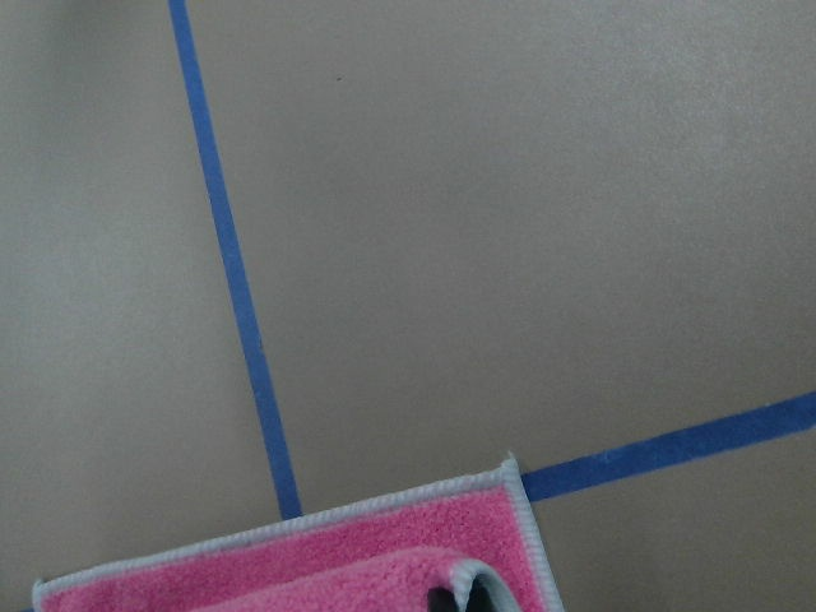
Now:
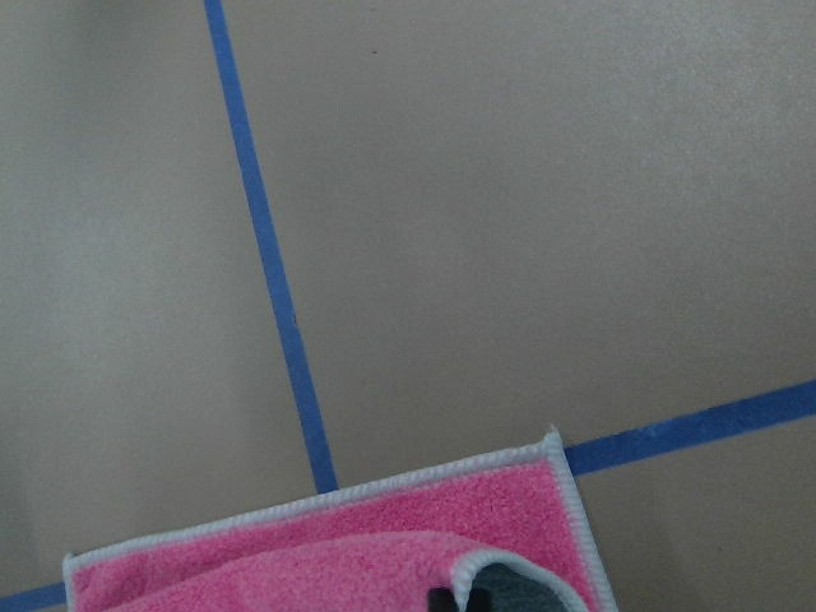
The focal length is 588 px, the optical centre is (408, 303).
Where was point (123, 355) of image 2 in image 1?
[92, 379]
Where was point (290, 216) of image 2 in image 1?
[256, 242]
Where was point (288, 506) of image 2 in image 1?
[253, 533]
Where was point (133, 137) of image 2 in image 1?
[103, 162]
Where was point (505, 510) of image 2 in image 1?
[463, 537]
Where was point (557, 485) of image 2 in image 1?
[514, 511]
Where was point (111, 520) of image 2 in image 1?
[80, 546]
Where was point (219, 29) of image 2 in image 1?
[188, 56]
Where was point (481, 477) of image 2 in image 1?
[440, 504]
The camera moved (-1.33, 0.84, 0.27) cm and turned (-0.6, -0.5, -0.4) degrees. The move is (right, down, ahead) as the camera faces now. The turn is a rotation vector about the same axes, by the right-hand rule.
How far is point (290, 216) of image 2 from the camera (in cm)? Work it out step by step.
Same point in image 1: (256, 242)
Lens distortion: small
With the camera's turn undone = (256, 242) rotated by (0.6, 0.5, 0.4) degrees = (262, 235)
Shift in x = 262 - 290 = -28 px
Pixels from centre = 262 - 408 = -146 px
Depth = (focal length · move right - pixels from centre · move ahead) / shift = (588 · (-1.33) - (-146) · 0.27) / (-28) = (-782.04 - (-39.42)) / (-28) = -742.62 / (-28) = 26.5 cm
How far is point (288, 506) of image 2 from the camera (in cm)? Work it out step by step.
Same point in image 1: (253, 533)
Lens distortion: small
With the camera's turn undone = (253, 533) rotated by (0.6, 0.5, 0.4) degrees = (258, 524)
Shift in x = 258 - 288 = -30 px
Pixels from centre = 258 - 408 = -150 px
Depth = (focal length · move right - pixels from centre · move ahead) / shift = (588 · (-1.33) - (-150) · 0.27) / (-30) = (-782.04 - (-40.5)) / (-30) = -741.54 / (-30) = 24.7 cm
